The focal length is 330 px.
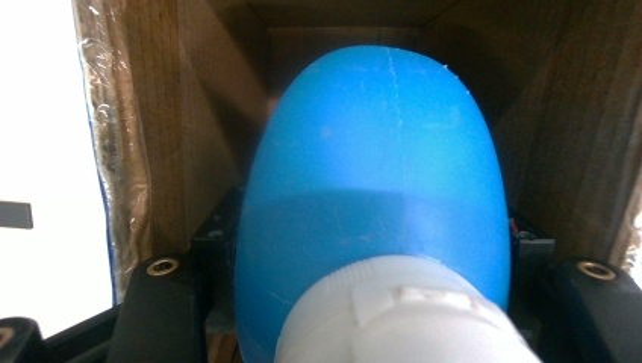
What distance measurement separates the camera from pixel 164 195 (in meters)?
0.07

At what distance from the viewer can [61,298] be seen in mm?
265

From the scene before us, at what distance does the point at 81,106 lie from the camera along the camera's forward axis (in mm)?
227

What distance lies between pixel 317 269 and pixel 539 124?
72mm

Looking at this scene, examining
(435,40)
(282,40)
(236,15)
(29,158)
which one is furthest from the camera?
(29,158)

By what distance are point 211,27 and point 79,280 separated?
0.26 meters

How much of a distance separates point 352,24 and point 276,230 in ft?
0.56

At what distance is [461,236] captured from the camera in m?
0.06

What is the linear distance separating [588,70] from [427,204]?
0.05 metres

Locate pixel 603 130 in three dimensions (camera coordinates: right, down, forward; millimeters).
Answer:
(58, -10, 67)

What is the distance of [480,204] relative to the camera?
0.208 feet

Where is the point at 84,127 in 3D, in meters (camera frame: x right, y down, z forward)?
(-0.168, -0.038, 0.230)

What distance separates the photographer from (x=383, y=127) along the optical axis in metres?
0.06

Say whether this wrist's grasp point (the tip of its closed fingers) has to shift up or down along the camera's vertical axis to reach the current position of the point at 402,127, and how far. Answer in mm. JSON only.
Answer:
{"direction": "up", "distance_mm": 17}

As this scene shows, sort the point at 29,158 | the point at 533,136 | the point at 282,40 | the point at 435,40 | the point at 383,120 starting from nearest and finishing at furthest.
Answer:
the point at 383,120
the point at 533,136
the point at 435,40
the point at 282,40
the point at 29,158

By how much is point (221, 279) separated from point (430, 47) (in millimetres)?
165

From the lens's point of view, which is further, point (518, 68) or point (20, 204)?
point (20, 204)

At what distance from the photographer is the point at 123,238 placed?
0.207ft

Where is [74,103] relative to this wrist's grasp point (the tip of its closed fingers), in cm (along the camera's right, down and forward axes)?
(-18.1, -6.2, 11.3)

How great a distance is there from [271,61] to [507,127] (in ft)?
0.49

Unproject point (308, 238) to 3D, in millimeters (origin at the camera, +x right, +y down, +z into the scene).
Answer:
(-2, 10, 60)

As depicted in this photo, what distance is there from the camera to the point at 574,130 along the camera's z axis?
0.244 ft

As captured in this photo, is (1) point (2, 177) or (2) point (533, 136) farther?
(1) point (2, 177)

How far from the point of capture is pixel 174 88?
76 mm

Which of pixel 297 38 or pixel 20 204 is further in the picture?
pixel 20 204

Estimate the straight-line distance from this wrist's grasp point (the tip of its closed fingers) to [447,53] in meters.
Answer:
0.09

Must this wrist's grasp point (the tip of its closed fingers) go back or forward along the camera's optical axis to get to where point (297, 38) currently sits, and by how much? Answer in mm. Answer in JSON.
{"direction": "forward", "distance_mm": 90}
